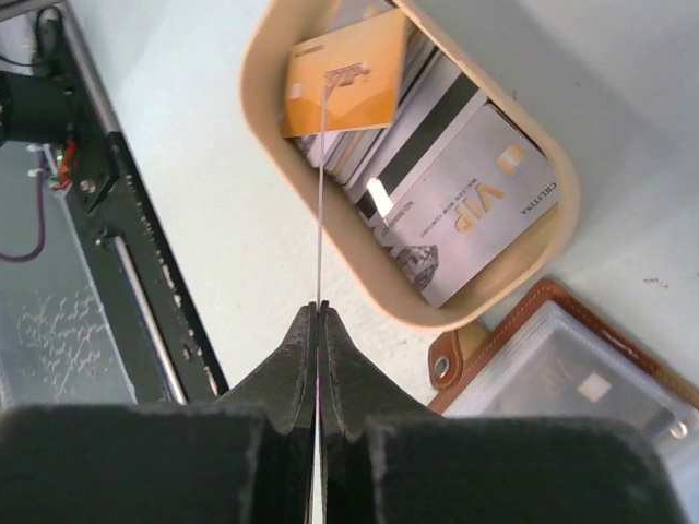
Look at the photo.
Query: What's the depth to the spot at (x=393, y=374)? I need it in inches.
Result: Approx. 10.8 inches.
Query: distance from camera to the spot at (x=429, y=400)? I need it in inches.
Result: Approx. 10.3 inches.
Query: How far does the spot at (x=315, y=417) lie from the point of view of this shot? I need it in inches.
Result: Approx. 2.7 inches.
Query: The spot at (x=518, y=199) closer than the spot at (x=186, y=401)? Reply YES or NO.
Result: YES.
Query: Find the real distance, not the image one, between the spot at (x=429, y=400) and the spot at (x=186, y=401). I need it in inches.
Result: Approx. 9.2 inches.
